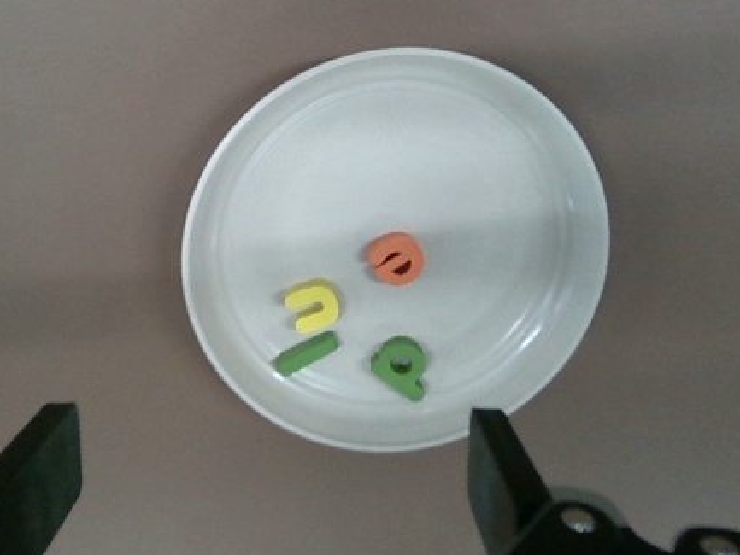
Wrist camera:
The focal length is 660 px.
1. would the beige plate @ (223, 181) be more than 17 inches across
No
